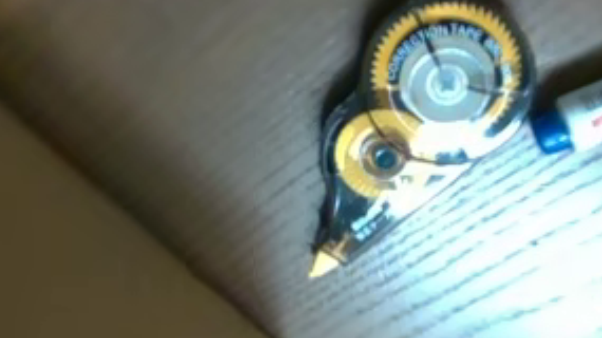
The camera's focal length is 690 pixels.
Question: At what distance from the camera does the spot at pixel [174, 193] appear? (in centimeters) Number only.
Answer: 22.2

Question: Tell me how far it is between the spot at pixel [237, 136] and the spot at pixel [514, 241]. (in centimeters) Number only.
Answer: 9.3

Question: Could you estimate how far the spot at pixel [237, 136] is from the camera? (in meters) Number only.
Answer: 0.211

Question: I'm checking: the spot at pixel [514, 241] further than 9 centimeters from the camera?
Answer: yes

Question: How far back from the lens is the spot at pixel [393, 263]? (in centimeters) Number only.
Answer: 22.3

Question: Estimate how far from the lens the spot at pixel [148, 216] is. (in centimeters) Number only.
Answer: 22.7

